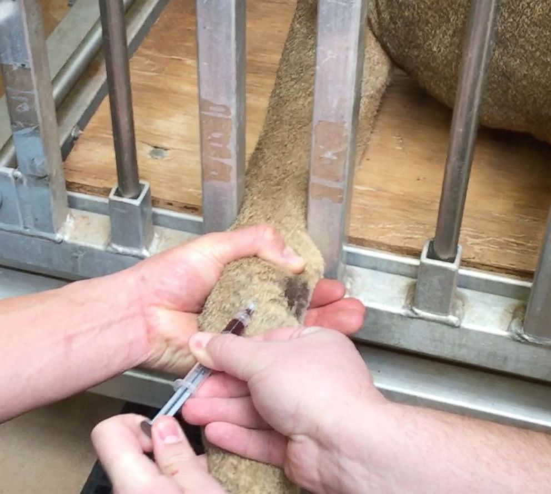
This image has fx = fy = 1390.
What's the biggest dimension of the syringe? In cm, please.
Based on the photo, the length of the syringe is estimated at 11.0cm.

